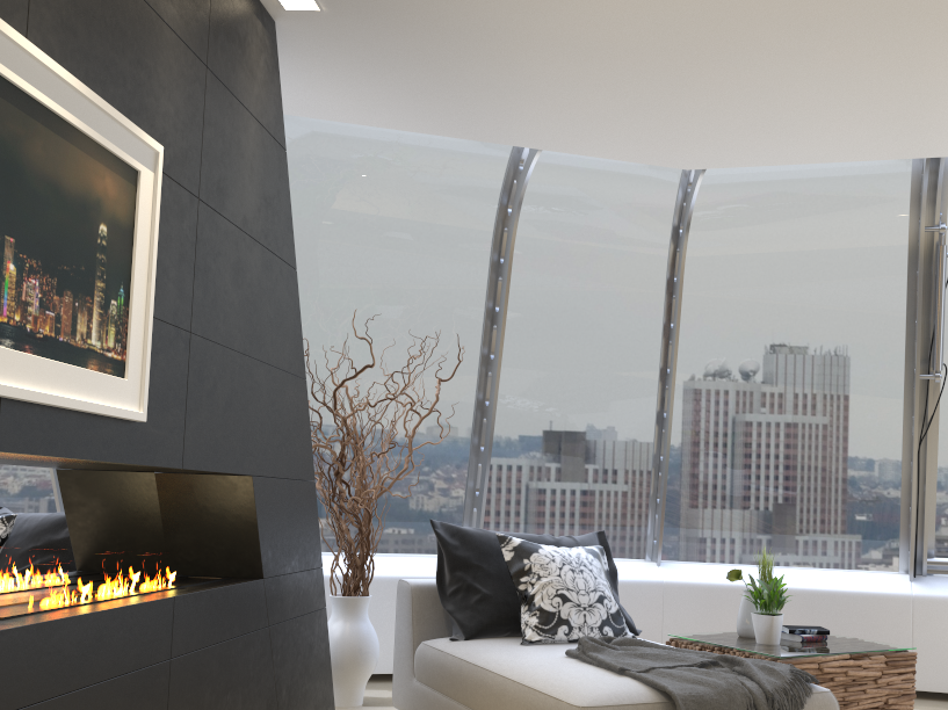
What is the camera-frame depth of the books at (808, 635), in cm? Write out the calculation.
Opposite edges: (781, 633), (828, 637)
Real size across the line of sight ≈ 25.5 cm
Apparent size = √((828 − 781)² + (637 − 633)²) = 47 px
Focal length ≈ 1030 px
Depth = focal length × real size ÷ apparent size = 1030 × 25.5 ÷ 47 = 558.8 cm
